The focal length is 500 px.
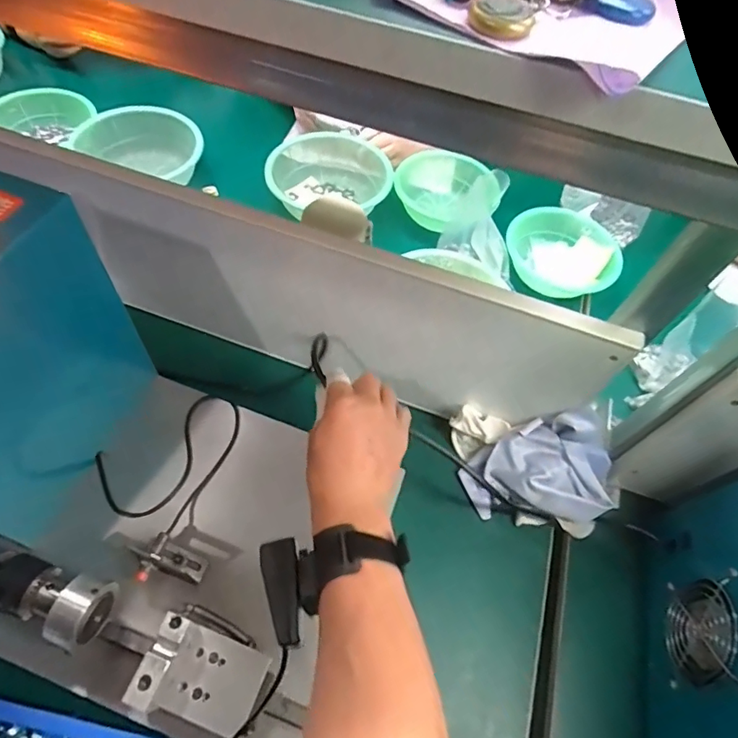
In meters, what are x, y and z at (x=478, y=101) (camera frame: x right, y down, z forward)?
(0.047, -0.115, 0.212)

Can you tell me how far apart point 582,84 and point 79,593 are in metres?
0.450

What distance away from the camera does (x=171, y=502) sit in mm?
501

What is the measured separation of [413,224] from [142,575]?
1.921 ft

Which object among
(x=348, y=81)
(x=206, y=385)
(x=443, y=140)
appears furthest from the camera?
(x=206, y=385)

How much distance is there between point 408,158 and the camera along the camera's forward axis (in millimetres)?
803

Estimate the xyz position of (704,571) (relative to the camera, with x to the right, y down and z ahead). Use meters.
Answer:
(0.303, 0.183, 0.458)

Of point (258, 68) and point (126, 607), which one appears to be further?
point (126, 607)

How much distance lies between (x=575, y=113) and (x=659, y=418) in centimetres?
38.5

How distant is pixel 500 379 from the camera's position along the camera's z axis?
565mm

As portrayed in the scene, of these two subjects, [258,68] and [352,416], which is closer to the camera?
[258,68]

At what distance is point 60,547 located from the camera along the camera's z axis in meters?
0.472

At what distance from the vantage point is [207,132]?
900 millimetres

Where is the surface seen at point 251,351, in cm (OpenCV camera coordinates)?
(-15.0, -2.3, 62.7)

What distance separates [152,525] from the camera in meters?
0.487

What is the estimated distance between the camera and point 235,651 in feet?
1.363

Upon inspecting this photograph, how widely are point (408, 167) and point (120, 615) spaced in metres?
0.724

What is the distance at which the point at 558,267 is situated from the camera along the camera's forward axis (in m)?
0.748

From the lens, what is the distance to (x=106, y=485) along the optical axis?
0.501m

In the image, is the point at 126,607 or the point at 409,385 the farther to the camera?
the point at 409,385

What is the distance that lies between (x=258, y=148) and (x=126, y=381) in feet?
1.757

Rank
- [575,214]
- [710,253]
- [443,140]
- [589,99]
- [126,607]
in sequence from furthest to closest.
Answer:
1. [575,214]
2. [126,607]
3. [710,253]
4. [443,140]
5. [589,99]

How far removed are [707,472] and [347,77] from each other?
20.14 inches
